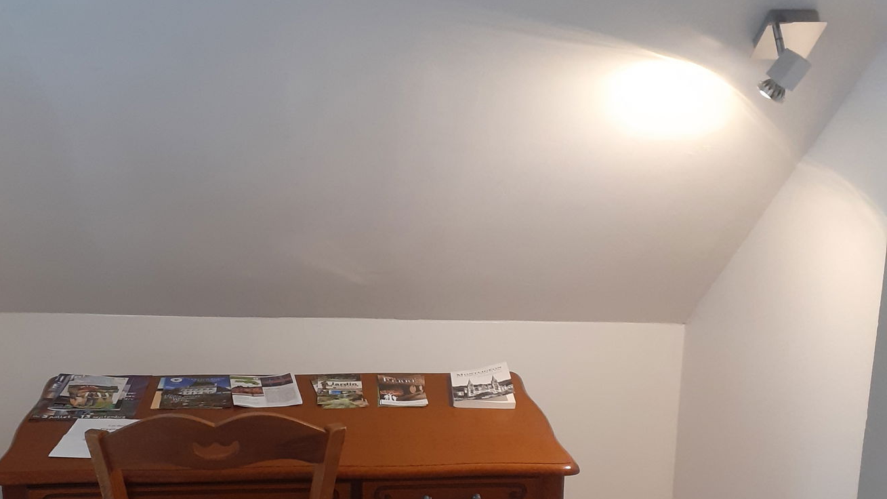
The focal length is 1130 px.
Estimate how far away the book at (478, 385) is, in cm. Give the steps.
Edge pixels: (450, 385), (513, 385)
Physical size ≈ 14.1 cm
Size in the image = 513 − 450 = 63 px
Depth = focal length × physical size ÷ size in the image = 1130 × 14.1 ÷ 63 = 252.9 cm
